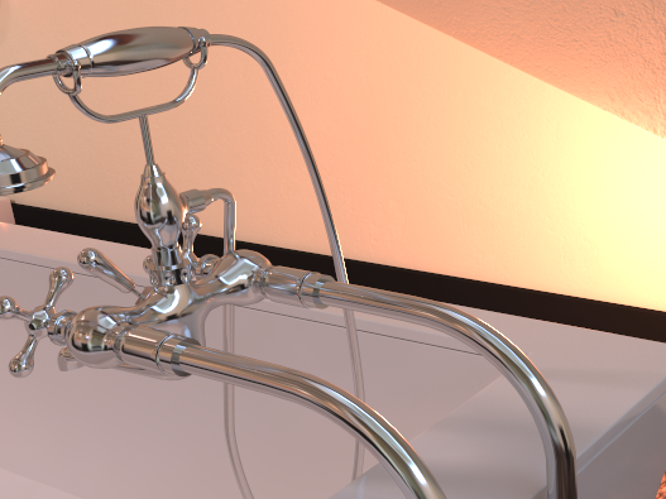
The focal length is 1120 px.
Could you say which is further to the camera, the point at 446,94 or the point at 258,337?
the point at 446,94

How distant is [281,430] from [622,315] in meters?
1.59

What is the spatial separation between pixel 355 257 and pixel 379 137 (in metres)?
0.40

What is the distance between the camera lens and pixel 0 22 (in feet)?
13.1

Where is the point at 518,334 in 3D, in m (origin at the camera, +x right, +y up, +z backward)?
(0.20, -0.09, -1.18)

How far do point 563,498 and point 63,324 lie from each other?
406mm

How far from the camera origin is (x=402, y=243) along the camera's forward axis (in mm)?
3197

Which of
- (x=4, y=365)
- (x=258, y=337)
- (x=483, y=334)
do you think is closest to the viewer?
(x=483, y=334)

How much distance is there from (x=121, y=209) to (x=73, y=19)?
0.64 metres

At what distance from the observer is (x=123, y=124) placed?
378 cm

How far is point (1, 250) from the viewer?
1.66 m

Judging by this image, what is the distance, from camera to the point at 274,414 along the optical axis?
1408 mm

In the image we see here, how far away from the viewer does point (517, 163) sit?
286 centimetres

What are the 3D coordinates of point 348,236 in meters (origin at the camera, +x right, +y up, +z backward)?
(0.05, 0.04, -3.32)

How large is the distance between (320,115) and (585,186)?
844 millimetres

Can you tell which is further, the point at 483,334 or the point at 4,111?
the point at 4,111

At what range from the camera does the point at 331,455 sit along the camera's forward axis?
137cm

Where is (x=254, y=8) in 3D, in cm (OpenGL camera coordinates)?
(-22, 68, -326)

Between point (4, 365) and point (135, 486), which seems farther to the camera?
point (4, 365)

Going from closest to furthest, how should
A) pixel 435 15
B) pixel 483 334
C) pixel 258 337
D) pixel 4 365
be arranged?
pixel 483 334 < pixel 258 337 < pixel 4 365 < pixel 435 15

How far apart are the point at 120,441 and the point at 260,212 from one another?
1936 mm

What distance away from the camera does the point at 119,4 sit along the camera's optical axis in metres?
3.61

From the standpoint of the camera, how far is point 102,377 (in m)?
1.61
